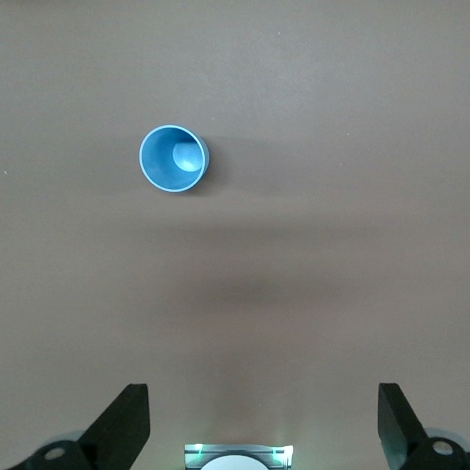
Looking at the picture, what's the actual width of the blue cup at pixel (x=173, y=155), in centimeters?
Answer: The blue cup at pixel (x=173, y=155): about 8.8 cm.
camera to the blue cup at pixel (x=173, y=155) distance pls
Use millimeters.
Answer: Close to 555 mm.
